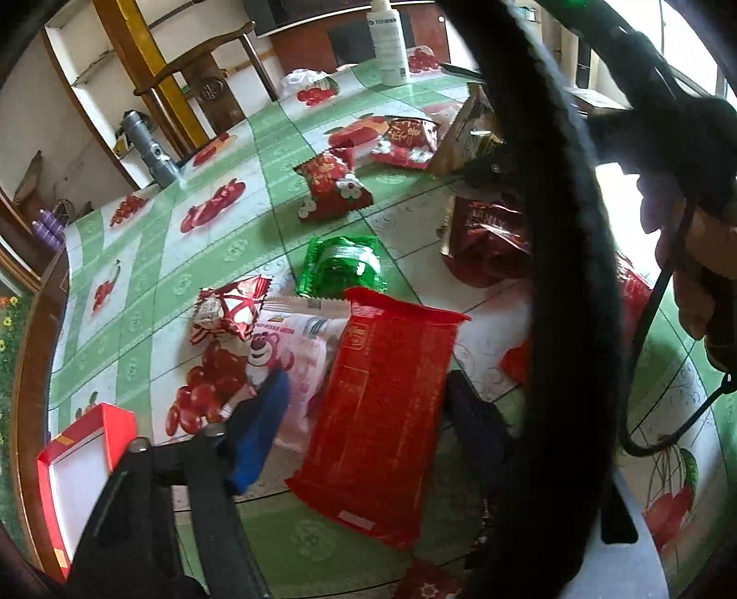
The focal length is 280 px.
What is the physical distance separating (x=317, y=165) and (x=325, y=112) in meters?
0.218

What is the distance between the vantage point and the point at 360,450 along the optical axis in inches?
3.99

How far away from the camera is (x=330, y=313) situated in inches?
5.23

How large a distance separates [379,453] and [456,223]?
0.393 feet

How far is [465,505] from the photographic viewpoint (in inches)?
3.65

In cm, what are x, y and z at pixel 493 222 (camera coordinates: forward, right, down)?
(13.9, 6.9, -4.4)

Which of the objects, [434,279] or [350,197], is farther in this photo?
[350,197]

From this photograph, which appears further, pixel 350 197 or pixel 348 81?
pixel 348 81

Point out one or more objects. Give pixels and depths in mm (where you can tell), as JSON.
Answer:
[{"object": "long flat red snack packet", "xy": [382, 409], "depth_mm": 106}, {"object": "pink bear packet", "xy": [294, 359], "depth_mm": 127}, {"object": "dark red bag", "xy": [488, 239], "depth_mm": 137}, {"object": "green packet", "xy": [343, 267], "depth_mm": 145}, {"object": "thick black cable", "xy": [567, 275]}, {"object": "chair", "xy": [202, 74]}]

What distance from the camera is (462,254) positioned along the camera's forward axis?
0.141m

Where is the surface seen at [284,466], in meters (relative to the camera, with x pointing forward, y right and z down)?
(0.117, -0.039, 0.079)

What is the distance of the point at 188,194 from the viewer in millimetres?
303

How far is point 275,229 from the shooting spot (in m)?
0.205

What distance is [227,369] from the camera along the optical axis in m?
0.151

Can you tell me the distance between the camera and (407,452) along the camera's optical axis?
9.8cm

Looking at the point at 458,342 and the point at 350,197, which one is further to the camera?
the point at 350,197

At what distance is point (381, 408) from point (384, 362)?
0.019 meters

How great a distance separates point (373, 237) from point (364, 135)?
168 millimetres
